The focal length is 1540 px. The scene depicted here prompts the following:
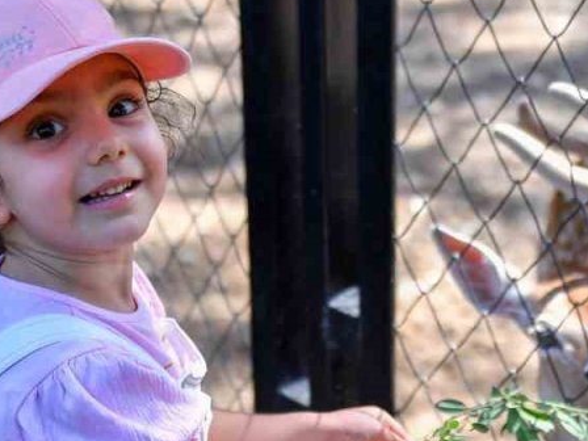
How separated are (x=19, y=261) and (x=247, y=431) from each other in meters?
0.40

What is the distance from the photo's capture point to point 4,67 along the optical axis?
66.2 inches

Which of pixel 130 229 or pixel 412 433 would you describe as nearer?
pixel 130 229

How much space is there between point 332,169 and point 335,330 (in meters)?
0.29

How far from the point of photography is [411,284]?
14.9ft

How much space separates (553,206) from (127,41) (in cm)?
189

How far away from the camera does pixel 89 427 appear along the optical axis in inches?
63.5

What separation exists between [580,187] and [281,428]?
48.9 inches

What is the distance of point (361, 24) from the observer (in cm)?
243

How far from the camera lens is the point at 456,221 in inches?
195

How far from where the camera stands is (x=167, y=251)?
4765mm

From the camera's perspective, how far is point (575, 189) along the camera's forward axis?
2.73 metres

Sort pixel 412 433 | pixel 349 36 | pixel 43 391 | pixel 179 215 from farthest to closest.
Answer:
pixel 179 215 > pixel 412 433 > pixel 349 36 > pixel 43 391

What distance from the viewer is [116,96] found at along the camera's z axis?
69.5 inches

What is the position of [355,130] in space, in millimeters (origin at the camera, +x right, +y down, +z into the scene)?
(101, -148, 2538)

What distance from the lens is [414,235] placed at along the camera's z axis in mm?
4863

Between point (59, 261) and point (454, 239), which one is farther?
point (454, 239)

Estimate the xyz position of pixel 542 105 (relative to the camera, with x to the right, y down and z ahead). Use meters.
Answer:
(0.89, -0.41, 5.49)

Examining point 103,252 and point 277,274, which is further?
point 277,274

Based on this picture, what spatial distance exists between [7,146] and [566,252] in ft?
6.20

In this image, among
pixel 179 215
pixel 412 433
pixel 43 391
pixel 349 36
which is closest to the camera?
pixel 43 391

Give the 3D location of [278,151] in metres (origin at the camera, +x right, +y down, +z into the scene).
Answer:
(-0.02, -0.12, 2.63)

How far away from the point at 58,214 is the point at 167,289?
284cm
